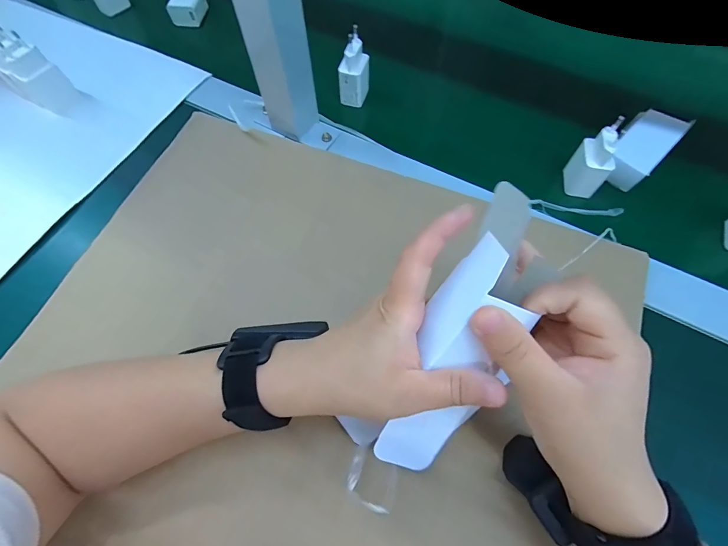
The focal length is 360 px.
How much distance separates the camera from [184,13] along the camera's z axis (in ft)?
1.661

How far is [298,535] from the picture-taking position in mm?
273

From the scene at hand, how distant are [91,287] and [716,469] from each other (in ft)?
2.468

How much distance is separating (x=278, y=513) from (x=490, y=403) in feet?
0.649

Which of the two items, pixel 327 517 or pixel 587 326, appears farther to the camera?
pixel 327 517

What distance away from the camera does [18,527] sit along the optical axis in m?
0.174

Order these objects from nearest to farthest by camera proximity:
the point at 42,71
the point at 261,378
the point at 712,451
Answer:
the point at 261,378 < the point at 42,71 < the point at 712,451

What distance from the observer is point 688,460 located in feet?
1.607

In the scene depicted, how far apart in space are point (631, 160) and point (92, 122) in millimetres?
666

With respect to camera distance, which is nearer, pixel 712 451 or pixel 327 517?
pixel 327 517

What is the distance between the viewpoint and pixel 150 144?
1.347ft

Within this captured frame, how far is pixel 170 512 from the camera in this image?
254 mm

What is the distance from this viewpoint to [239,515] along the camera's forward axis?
266mm

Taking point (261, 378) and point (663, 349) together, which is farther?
point (663, 349)

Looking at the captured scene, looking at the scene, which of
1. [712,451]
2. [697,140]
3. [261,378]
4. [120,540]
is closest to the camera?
[261,378]

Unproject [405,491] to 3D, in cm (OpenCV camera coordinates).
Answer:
(3.3, 17.8, 29.2)

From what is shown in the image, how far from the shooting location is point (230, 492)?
26.9 centimetres

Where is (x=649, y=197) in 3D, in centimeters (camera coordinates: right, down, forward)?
(58.1, -15.3, 73.1)

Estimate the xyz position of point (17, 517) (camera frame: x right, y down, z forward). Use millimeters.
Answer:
(-168, 119, 175)

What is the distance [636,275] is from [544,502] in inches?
8.54

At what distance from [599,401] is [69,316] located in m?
0.414

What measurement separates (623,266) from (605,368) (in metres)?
0.211

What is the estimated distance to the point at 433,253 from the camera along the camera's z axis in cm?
18.4
